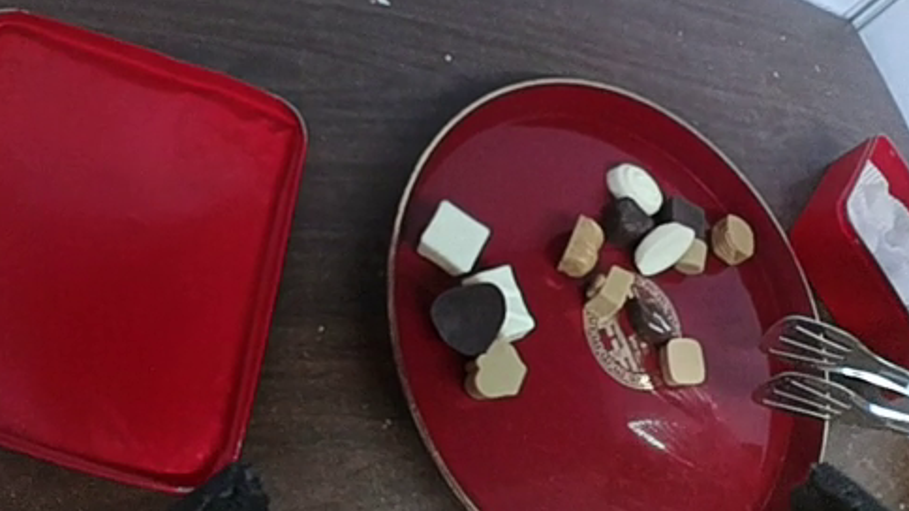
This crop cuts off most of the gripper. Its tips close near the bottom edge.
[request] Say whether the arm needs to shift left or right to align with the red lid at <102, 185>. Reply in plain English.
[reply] From the hand's current position, the red lid at <102, 185> is to the left.
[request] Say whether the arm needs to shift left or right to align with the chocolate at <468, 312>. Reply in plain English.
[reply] From the hand's current position, the chocolate at <468, 312> is to the left.
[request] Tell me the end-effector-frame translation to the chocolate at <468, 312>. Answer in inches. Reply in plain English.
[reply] The TCP reaches the chocolate at <468, 312> after a tool-frame translation of 1.1 in to the left, 3.1 in down and 6.3 in forward.
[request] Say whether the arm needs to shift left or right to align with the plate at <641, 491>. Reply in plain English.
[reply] From the hand's current position, the plate at <641, 491> is to the right.
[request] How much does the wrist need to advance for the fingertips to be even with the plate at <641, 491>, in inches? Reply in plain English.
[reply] The plate at <641, 491> lies ahead of the gripper tips, along the gripper axis, by 5.5 in.
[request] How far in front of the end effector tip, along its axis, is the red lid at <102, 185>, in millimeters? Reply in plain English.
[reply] The approach depth from the fingertips to the red lid at <102, 185> is about 146 mm.
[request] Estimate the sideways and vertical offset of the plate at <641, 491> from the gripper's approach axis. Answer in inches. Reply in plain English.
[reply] The sideways and vertical offset from the gripper's axis to the plate at <641, 491> is 2.3 in to the right and 7.1 in down.
